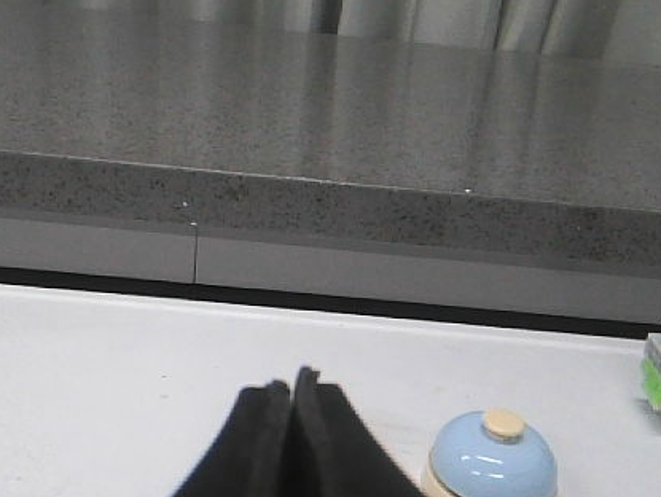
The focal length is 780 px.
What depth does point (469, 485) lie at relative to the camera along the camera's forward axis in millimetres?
362

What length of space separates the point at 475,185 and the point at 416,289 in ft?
0.271

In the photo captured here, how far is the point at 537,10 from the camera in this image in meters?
1.080

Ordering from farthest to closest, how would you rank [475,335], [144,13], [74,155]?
[144,13], [475,335], [74,155]

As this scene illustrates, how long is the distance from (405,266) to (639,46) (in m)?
0.789

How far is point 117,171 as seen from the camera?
19.52 inches

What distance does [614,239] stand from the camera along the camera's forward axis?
522 mm

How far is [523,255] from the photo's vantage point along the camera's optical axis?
1.734 feet

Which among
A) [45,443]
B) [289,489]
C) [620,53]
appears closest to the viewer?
[289,489]

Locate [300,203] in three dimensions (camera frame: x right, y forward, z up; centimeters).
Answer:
(-2.0, 50.7, 3.0)

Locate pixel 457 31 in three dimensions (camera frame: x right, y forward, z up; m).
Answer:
(0.173, 1.086, 0.297)

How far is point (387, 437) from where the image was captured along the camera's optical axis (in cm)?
42.4

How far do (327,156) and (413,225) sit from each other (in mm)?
85

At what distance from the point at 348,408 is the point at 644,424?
1.319 feet

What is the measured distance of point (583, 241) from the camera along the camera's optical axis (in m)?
0.522

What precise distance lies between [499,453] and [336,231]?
198 mm

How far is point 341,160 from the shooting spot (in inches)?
21.69

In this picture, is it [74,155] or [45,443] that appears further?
[74,155]

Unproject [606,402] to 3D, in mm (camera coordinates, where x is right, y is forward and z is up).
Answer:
(165, 480, -92)

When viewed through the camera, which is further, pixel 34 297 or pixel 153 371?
pixel 34 297

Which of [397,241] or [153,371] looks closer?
[153,371]

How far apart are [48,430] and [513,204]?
0.311 metres

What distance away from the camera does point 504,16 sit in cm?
109.5
